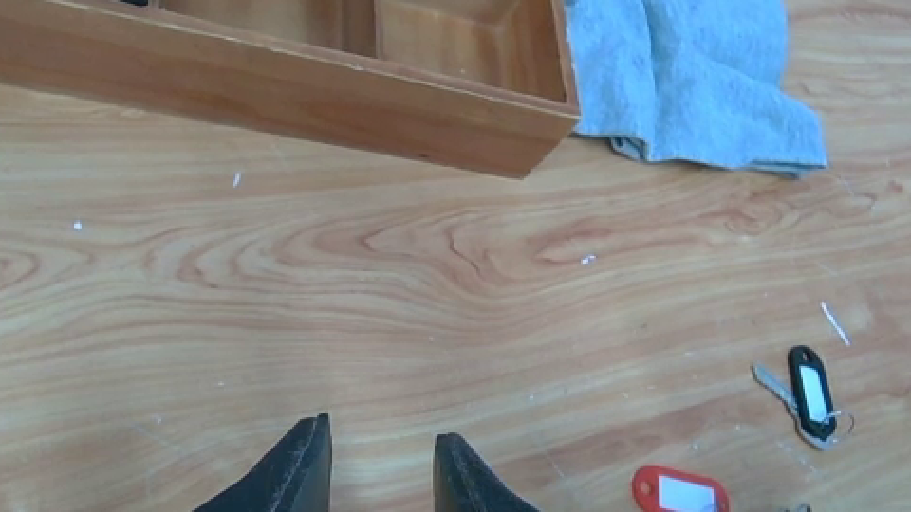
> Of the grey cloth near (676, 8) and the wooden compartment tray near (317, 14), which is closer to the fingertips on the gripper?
the wooden compartment tray
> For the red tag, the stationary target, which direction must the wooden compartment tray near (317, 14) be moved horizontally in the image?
right
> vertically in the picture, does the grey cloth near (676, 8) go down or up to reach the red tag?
down
